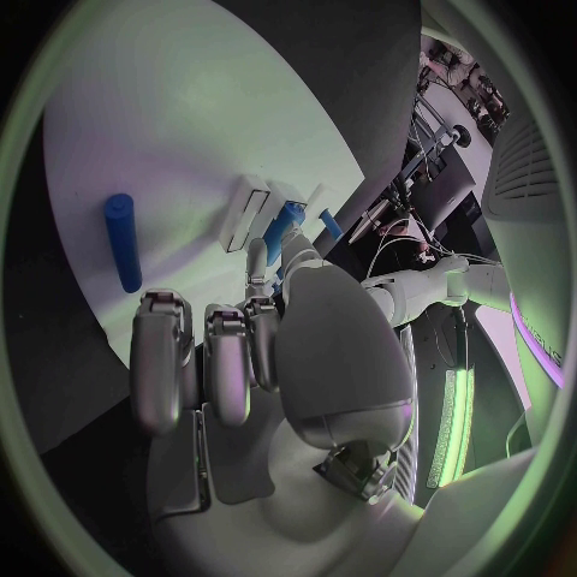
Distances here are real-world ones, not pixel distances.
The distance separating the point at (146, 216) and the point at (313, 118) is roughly 0.123 meters.
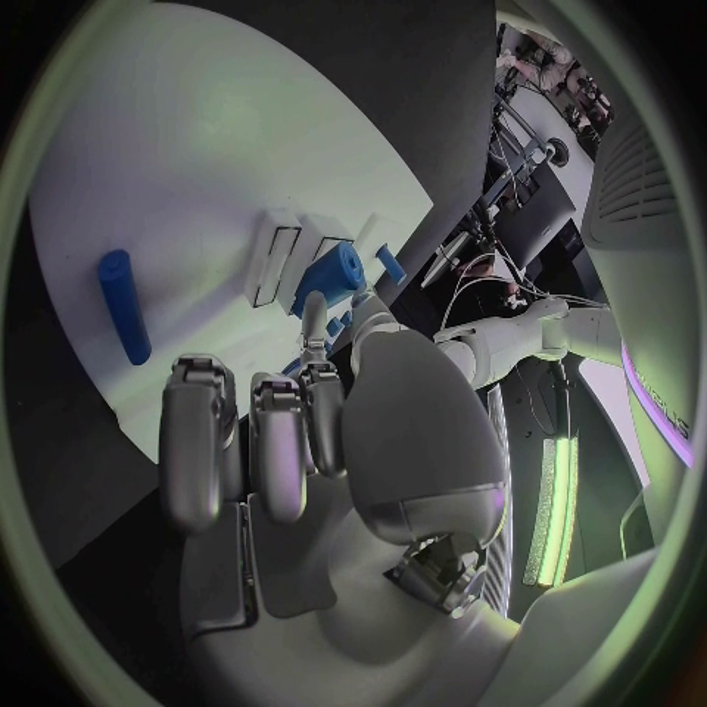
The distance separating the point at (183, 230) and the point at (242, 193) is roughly 0.031 meters.
